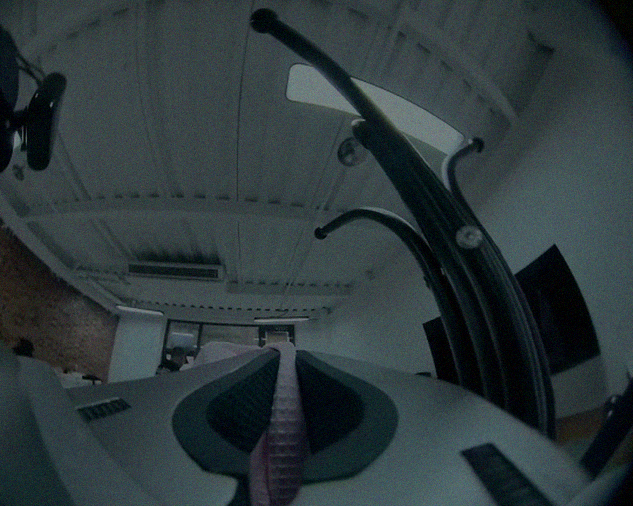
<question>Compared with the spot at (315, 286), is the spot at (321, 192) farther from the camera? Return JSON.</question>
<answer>{"result": false}</answer>
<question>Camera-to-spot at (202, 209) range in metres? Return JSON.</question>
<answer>{"result_m": 1.38}</answer>
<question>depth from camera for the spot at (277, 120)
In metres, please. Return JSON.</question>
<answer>{"result_m": 1.08}</answer>
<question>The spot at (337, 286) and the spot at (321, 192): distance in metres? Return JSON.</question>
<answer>{"result_m": 2.28}</answer>
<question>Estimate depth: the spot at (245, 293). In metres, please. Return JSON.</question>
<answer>{"result_m": 2.88}</answer>
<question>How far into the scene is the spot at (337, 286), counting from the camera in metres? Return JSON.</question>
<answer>{"result_m": 3.54}</answer>
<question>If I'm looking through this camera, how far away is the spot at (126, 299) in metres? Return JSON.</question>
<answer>{"result_m": 2.59}</answer>
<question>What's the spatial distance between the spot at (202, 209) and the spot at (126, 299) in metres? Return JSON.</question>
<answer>{"result_m": 3.81}</answer>
